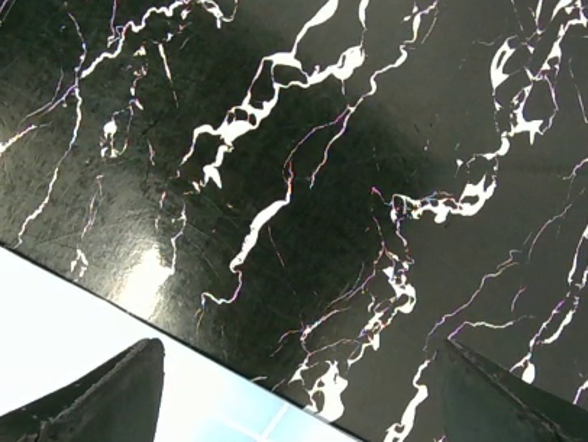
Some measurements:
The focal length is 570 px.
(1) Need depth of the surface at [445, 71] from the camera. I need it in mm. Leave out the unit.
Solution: 325
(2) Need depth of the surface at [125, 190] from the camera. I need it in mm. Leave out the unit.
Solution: 306
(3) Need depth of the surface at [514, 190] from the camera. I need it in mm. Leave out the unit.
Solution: 339
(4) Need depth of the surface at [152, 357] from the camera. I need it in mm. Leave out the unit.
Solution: 136
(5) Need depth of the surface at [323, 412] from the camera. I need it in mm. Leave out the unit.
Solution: 337
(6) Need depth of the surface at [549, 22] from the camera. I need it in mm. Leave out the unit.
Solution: 331
